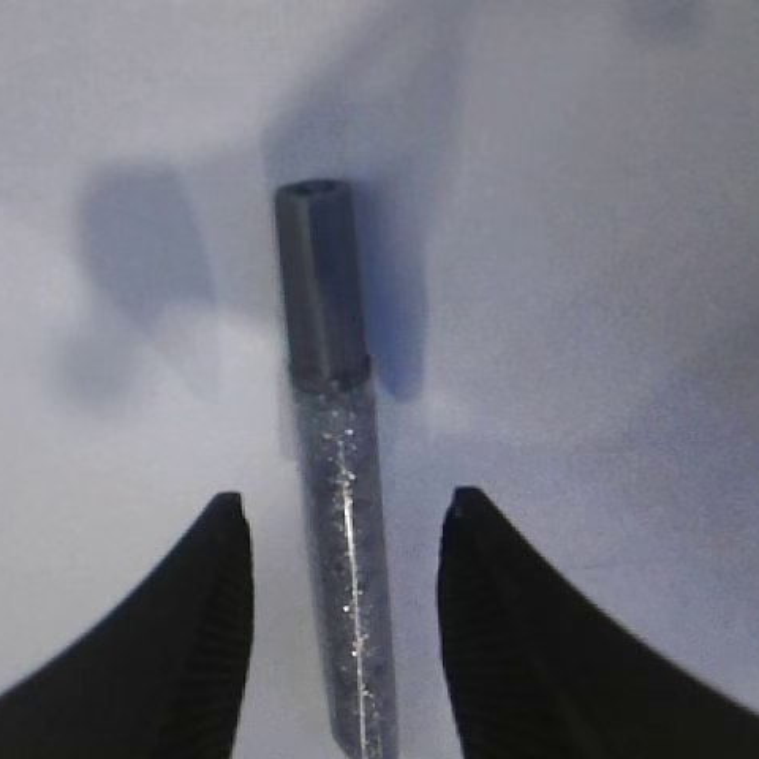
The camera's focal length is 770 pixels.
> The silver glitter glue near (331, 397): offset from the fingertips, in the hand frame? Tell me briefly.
0.001 metres left, 0.013 metres up and 0.013 metres forward.
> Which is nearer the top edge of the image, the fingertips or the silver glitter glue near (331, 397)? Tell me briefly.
The silver glitter glue near (331, 397) is nearer the top of the image than the fingertips.
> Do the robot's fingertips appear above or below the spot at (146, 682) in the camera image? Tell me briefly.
In the camera image, the robot's fingertips are above the spot at (146, 682).
